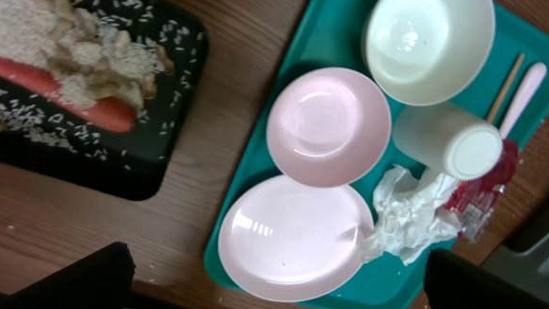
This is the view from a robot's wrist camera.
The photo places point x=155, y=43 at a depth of 28.8cm.
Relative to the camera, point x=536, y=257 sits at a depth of 39.1cm.
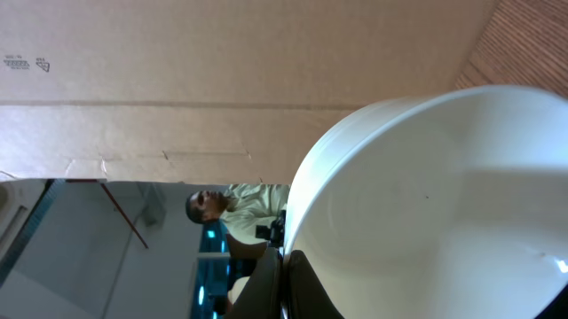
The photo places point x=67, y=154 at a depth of 38.1cm.
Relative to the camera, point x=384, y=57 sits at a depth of 29.4cm.
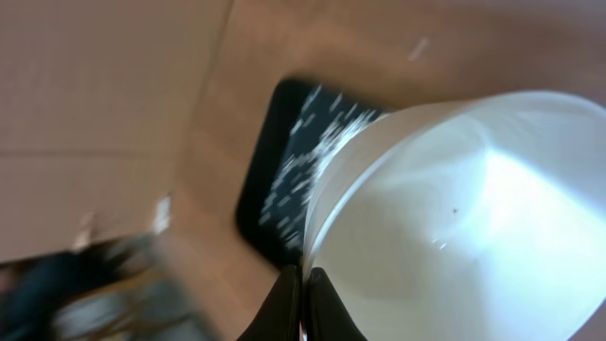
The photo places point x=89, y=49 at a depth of 29.7cm.
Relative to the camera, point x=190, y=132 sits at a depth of 43.6cm.
